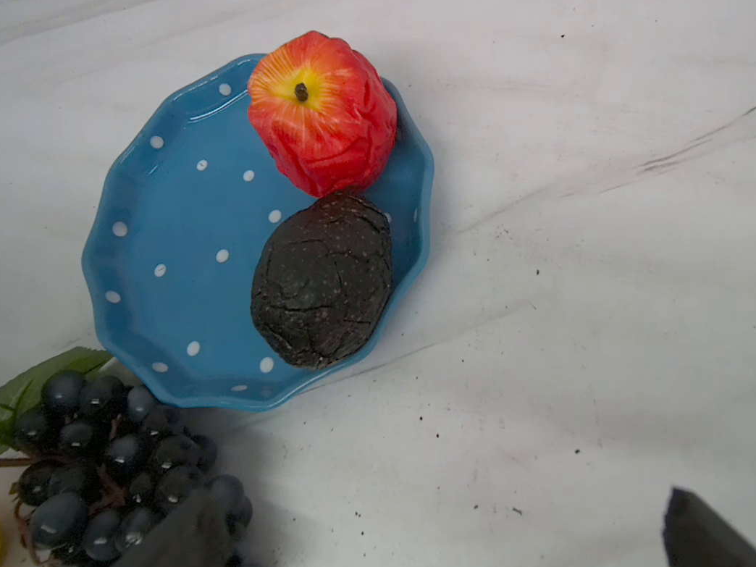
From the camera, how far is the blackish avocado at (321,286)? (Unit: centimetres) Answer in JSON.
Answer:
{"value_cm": 19.7}
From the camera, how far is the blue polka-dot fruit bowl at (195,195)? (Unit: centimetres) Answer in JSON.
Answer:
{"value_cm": 28.7}
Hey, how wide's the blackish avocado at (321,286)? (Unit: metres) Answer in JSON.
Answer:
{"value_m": 0.056}
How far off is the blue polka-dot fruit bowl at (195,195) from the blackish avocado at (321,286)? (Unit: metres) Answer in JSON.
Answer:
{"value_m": 0.139}
